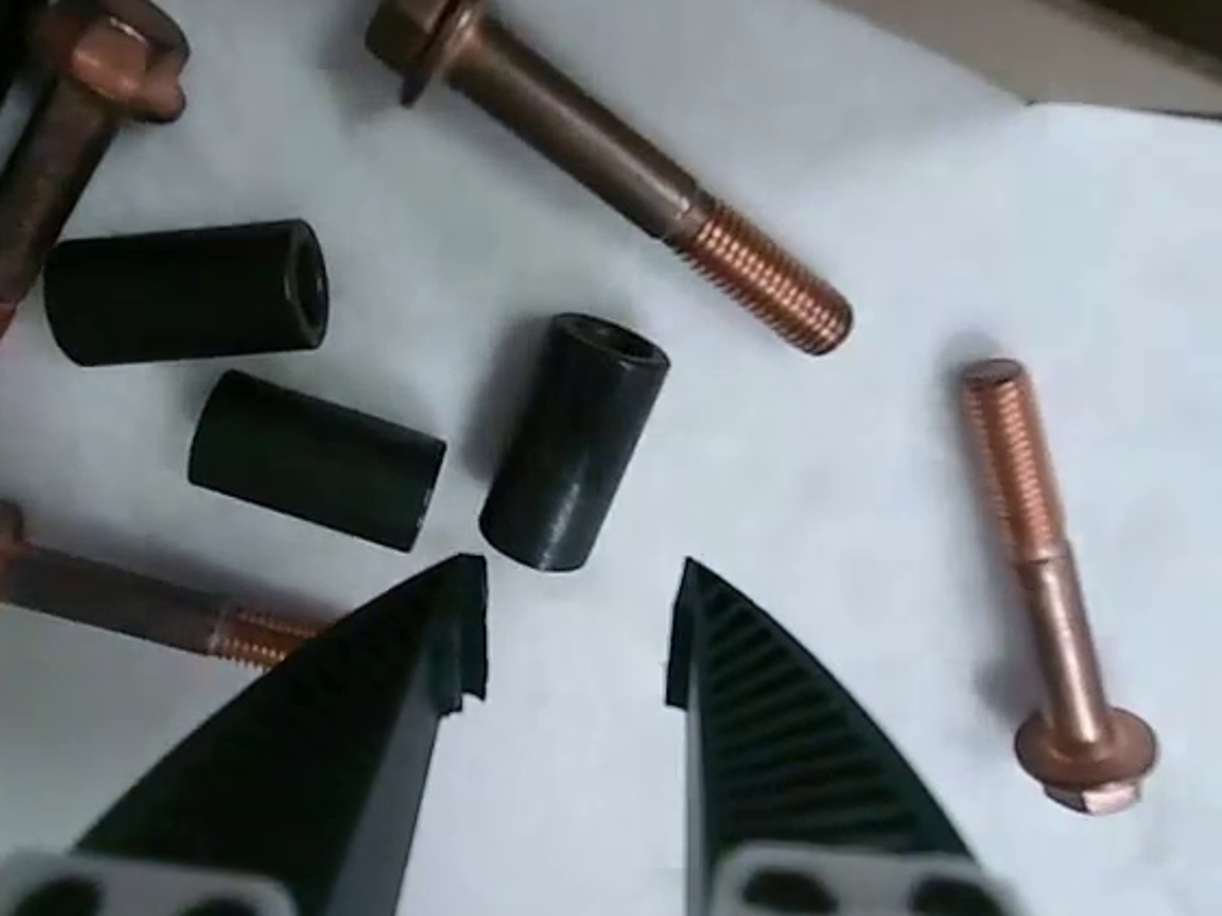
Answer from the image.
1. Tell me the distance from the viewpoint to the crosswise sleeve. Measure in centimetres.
The crosswise sleeve is at a depth of 14.0 centimetres.
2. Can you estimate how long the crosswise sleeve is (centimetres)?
Lengthwise, the crosswise sleeve comes in at around 3.5 centimetres.
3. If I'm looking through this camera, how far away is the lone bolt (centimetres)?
The z-distance from the camera to the lone bolt is 14.9 centimetres.
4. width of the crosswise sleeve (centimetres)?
The width across the crosswise sleeve works out to 1.8 centimetres.
